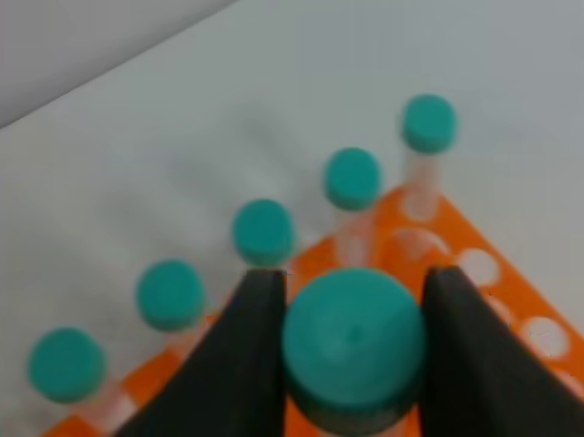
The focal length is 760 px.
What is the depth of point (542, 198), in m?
0.39
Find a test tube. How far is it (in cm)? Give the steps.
Location: (350, 337)
Edges: (282, 352), (425, 352)
Size in pixels = 425 − 282 = 143 px
Physical size ≈ 1.9 cm
Depth = focal length × physical size / size in pixels = 760 × 1.9 / 143 = 10.1 cm
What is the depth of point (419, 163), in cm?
28.3
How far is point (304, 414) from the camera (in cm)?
10.6
